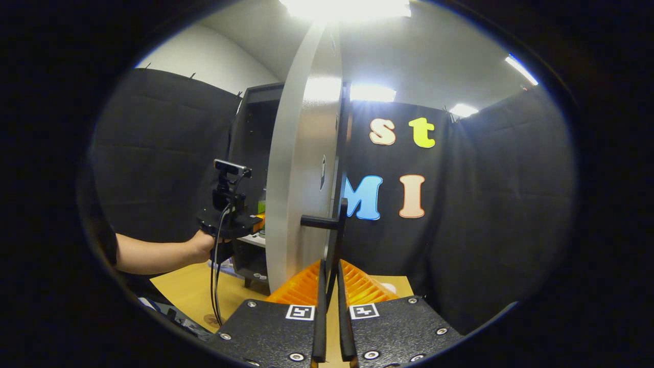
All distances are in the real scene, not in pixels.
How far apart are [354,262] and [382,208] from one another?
16.12 inches

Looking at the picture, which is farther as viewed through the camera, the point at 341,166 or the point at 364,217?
the point at 364,217

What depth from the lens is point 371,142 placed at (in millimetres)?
1063

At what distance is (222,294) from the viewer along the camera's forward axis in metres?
0.397

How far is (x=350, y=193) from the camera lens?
3.260 ft

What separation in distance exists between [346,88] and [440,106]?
1.229m

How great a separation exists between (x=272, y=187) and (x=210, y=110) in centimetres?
77.2

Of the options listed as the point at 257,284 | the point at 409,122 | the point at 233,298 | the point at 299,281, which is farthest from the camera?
the point at 409,122

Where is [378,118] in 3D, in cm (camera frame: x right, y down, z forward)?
(38.7, -59.7, 110.3)

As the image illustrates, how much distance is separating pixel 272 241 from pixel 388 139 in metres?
1.131

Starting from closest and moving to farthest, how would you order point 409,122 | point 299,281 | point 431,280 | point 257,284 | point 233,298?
point 299,281 → point 233,298 → point 257,284 → point 431,280 → point 409,122

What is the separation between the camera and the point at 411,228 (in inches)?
34.21

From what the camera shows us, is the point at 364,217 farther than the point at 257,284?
Yes

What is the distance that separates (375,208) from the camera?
0.938 metres

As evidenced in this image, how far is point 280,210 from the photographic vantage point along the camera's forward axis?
10.1 cm

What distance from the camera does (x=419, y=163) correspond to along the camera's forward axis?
0.948 m

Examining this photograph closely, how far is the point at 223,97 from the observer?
0.550 meters

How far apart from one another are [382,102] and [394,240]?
1194 millimetres

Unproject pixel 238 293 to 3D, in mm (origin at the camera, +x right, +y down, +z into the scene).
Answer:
(-347, 469, 436)

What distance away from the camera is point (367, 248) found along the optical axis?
89.5 cm

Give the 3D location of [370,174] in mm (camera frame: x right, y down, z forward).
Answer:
(269, -95, 1005)

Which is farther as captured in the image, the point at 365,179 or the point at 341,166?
the point at 365,179

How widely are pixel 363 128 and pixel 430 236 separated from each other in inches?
37.90
